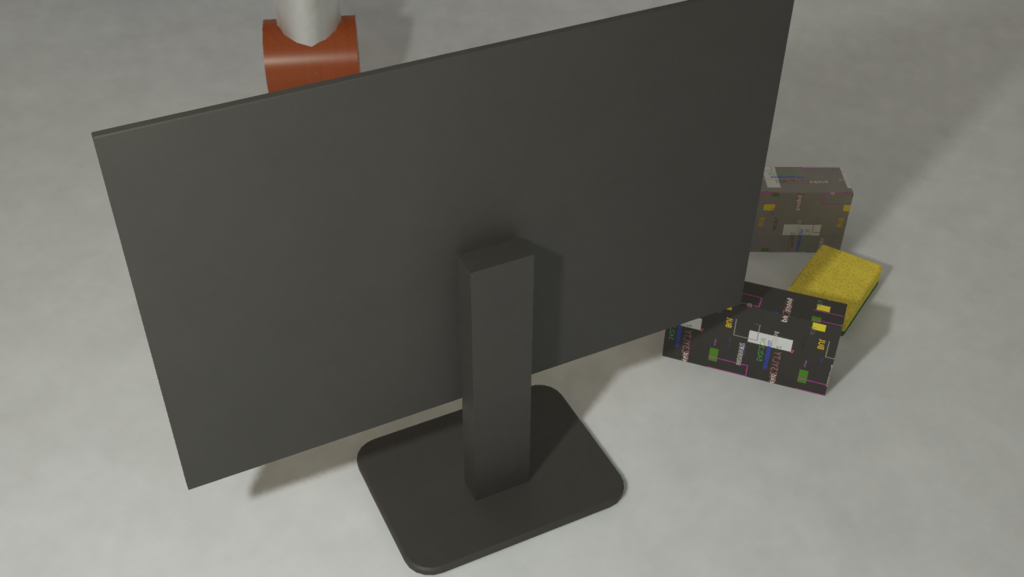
the box @ (802, 209) distance from lens (meters):
1.30
the sponge @ (838, 280) ↔ the spot at pixel (753, 258) distance (meters):
0.11
the monitor @ (447, 255) or the sponge @ (838, 280) in front:
monitor
the box @ (802, 209) to the spot at pixel (272, 75) dist (meters):
0.68
